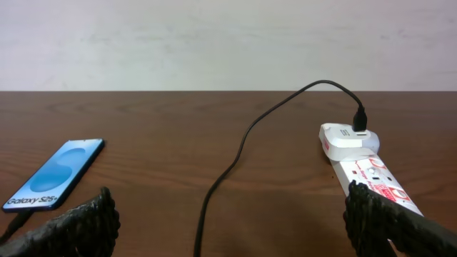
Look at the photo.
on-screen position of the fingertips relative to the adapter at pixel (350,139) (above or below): below
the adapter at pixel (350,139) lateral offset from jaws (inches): right by 6.5
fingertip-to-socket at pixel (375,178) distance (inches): 10.7
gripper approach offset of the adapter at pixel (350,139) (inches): 8.1
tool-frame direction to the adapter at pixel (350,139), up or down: down
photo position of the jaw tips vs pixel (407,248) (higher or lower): higher
